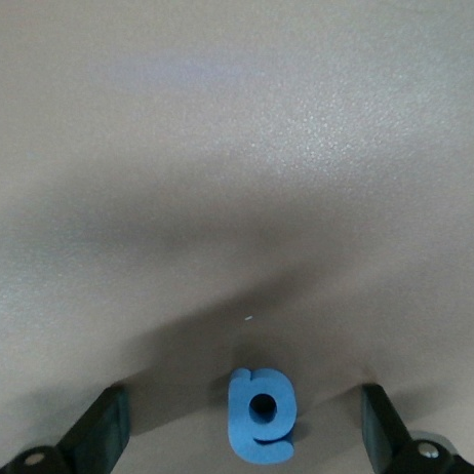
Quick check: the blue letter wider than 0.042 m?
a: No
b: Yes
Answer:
a
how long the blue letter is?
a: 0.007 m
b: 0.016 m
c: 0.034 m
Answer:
c
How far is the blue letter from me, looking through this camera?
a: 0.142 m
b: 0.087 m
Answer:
a
